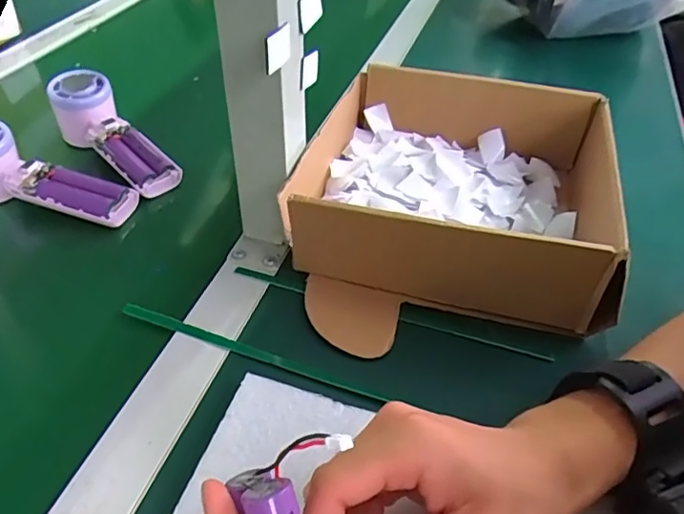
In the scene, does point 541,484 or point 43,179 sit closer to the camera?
point 541,484

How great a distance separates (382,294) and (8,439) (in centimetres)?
65.0

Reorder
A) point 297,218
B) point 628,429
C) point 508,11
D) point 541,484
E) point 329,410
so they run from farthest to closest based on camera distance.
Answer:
point 508,11 > point 297,218 > point 329,410 > point 628,429 > point 541,484

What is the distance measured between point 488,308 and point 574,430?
0.13 m

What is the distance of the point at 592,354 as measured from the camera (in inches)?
14.10

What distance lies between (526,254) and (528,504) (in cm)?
15.3

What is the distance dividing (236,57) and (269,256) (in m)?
0.14

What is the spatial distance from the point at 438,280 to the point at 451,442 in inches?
6.41

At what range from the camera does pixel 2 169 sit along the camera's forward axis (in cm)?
44.4

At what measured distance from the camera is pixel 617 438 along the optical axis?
0.25 metres

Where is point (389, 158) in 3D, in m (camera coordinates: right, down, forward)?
(0.039, -0.081, 0.454)

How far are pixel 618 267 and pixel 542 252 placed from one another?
41 mm

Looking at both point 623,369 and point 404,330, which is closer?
point 623,369

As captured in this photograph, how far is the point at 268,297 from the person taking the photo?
0.39 metres

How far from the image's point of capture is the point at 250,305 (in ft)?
1.27

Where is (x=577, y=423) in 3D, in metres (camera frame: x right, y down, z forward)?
(0.107, 0.076, 0.259)

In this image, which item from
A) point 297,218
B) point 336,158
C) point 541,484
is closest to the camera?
point 541,484

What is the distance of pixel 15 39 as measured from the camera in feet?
2.35

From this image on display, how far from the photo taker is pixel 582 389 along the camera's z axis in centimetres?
28.3

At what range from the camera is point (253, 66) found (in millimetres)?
335

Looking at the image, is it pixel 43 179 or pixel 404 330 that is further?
pixel 43 179

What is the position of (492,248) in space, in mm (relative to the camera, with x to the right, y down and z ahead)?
(90, -5, 336)

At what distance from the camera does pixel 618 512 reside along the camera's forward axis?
27.3cm
